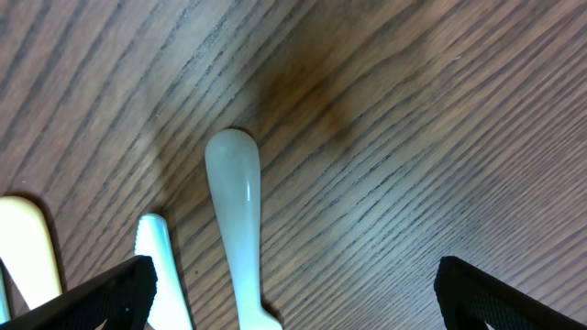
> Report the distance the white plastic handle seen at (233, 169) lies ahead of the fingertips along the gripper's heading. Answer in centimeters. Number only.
4.2
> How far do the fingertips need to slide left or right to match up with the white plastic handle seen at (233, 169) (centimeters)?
2.5 to the left
